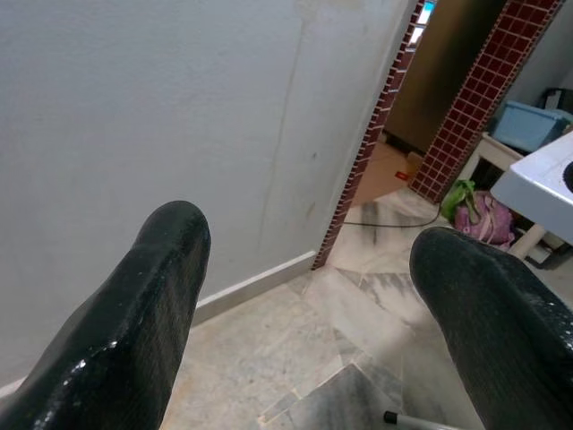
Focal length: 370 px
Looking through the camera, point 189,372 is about 85.8 cm away.
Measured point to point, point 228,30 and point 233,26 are 1.0 cm apart.
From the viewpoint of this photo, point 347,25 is 71.8 cm away.
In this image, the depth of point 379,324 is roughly 110.8 cm.
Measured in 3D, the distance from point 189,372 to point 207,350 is 6.8 cm.
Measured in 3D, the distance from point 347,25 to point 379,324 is 83.2 cm.
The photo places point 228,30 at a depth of 55.7 cm.
